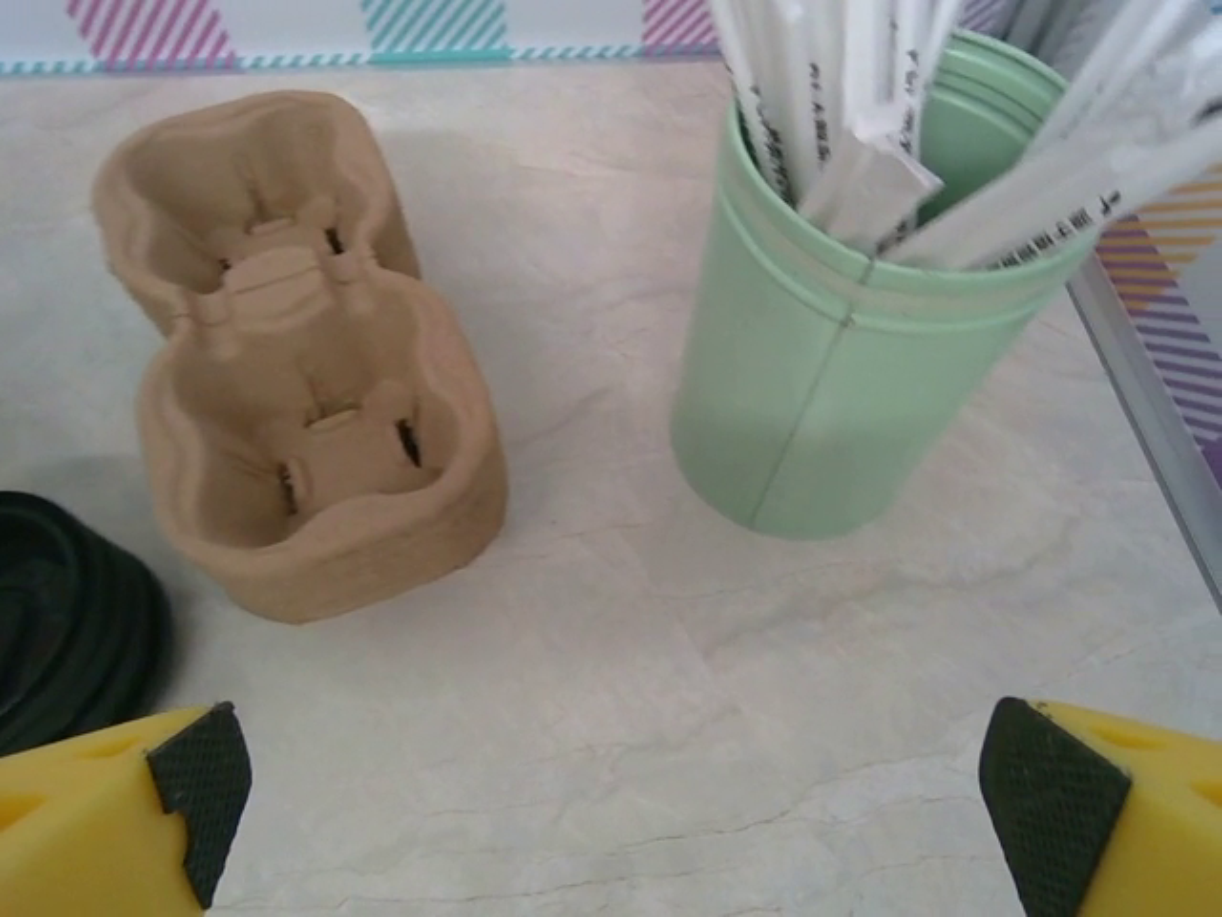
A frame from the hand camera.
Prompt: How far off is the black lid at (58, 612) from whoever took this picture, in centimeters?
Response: about 24.2 centimeters

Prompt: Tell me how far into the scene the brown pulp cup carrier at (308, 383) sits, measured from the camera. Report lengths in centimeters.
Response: about 27.1 centimeters

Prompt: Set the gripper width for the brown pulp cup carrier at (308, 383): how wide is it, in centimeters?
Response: about 10.2 centimeters

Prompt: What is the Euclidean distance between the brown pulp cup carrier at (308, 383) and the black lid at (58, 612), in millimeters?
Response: about 109 millimeters

